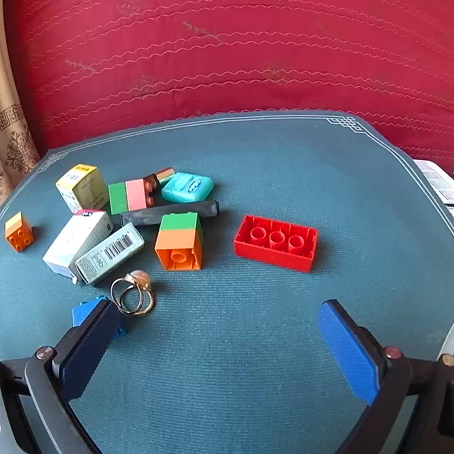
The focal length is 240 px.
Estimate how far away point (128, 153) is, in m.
0.386
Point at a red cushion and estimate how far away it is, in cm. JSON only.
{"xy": [109, 51], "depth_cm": 40.6}
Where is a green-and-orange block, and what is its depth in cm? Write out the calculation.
Location: (180, 236)
Edge pixels: (178, 213), (178, 270)
Size in the image = 270 − 213 = 57 px
Actual size ≈ 4.9 cm
Depth = focal length × actual size ÷ size in the image = 240 × 4.9 ÷ 57 = 20.6 cm
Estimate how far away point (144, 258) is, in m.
0.215
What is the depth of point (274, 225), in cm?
19.4
